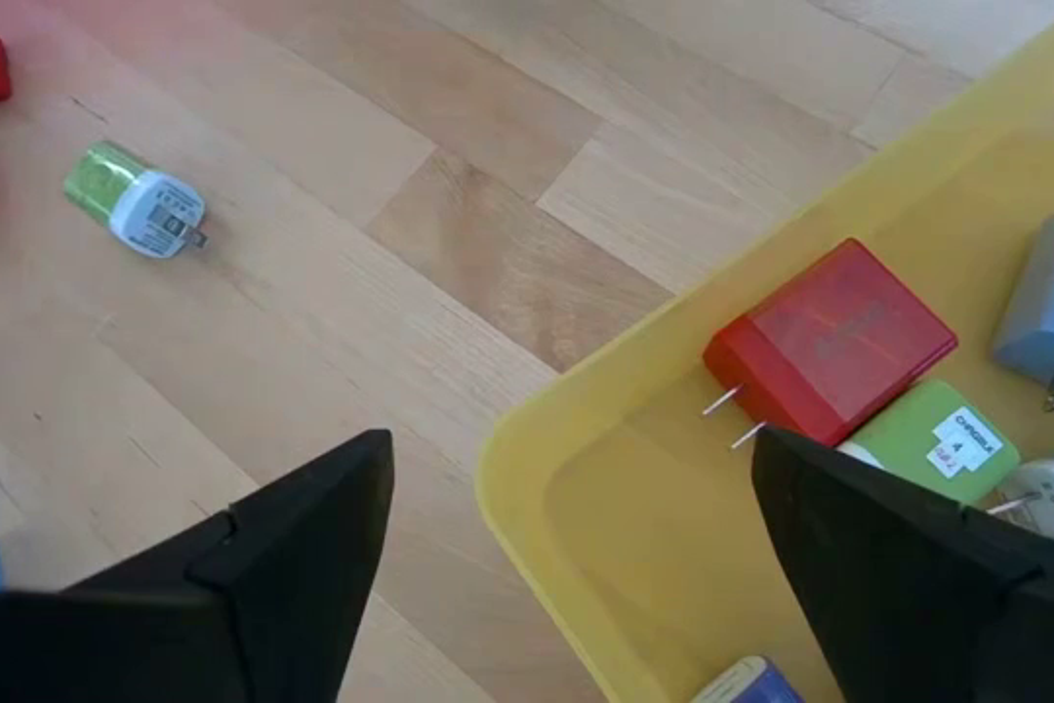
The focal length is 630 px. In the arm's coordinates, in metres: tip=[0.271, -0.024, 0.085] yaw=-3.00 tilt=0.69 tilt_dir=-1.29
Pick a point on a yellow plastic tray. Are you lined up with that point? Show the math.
Yellow plastic tray: at (684, 547)
Where the gripper would land if lowered straight down: (594, 508)
Offset right in the picture: about 0.027 m
Offset up in the picture: about -0.012 m
Picture right, in the arm's axes = (cos(yaw), sin(yaw)) = (cos(-3.00), sin(-3.00)) = (-0.990, -0.141)
Picture up, in the arm's axes = (-sin(yaw), cos(yaw)) = (0.141, -0.990)
Move = offset right * picture right + offset up * picture up = 0.027 * (-0.990, -0.141) + (-0.012) * (0.141, -0.990) = (-0.028, 0.008) m
New position = tip + move = (0.271, -0.024) + (-0.028, 0.008) = (0.243, -0.016) m
Length of the move = sqrt((-0.028)^2 + 0.008^2) = 0.029 m
Lined up (within 0.02 m)? 0.029 >= 0.02, so no
